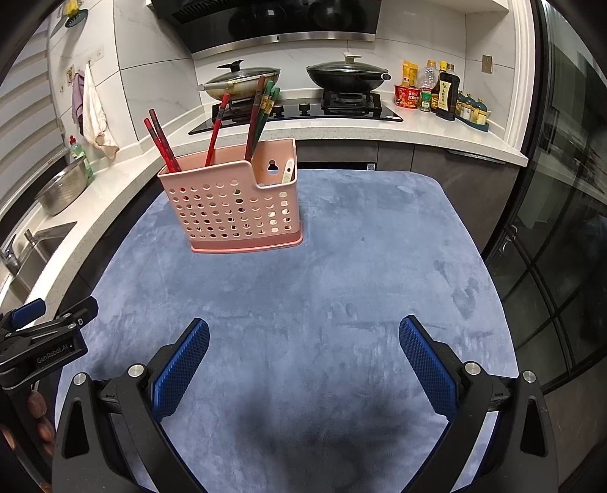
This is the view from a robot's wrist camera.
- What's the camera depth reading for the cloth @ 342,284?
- 29.9 cm.
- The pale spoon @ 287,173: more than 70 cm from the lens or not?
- No.
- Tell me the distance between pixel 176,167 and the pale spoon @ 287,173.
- 16.6 cm.
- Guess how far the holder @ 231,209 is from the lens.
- 29.5 cm.
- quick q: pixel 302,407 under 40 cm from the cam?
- Yes.
